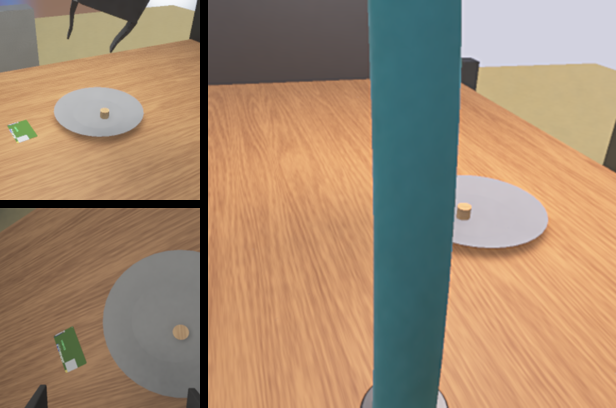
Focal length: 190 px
Operator: Measure the plate at [166, 305] to the card at [70, 349], straight line. (in metres)
Robot: 0.219
Operator: Would you say the card at [70, 349] sits under 0.94 m away from the camera? (Y/N)
Robot: Y.
Operator: Camera distance of the plate at [166, 305]? (in metres)
Robot: 0.352
Operator: What is the depth value of the cylinder at [181, 332]? (in metres)
Robot: 0.316
Operator: Is the distance from the camera to the point at [144, 372] smaller than the distance from the camera to the point at [79, 368]? (Y/N)
Robot: Y.
Operator: How far does the point at [46, 312] lie from the point of view of this shot? (in metres)
Robot: 0.452
